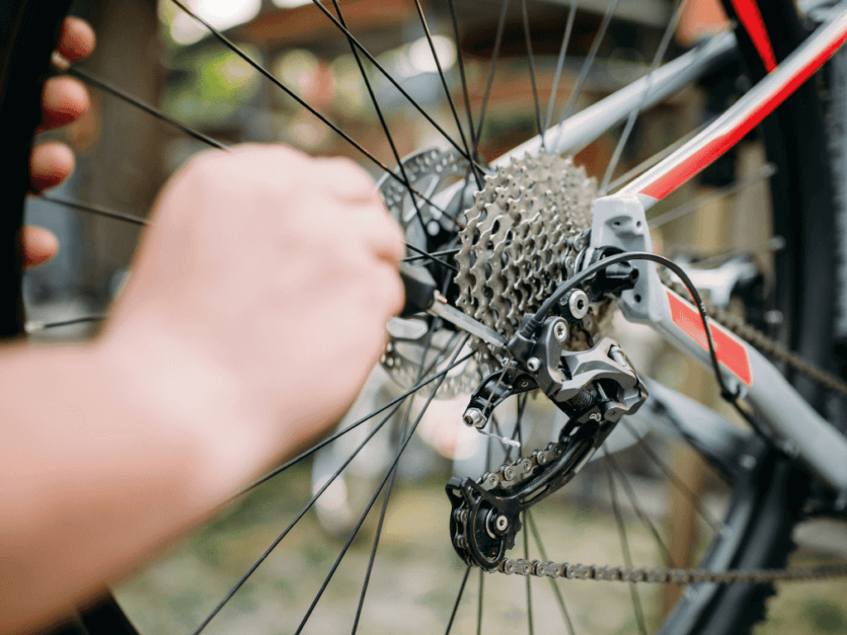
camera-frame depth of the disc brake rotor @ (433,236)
594 mm
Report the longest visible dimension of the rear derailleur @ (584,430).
185 mm
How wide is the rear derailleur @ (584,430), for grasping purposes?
73 mm
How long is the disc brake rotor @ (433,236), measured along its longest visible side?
157 mm
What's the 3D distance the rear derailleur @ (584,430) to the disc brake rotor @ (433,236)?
156 mm
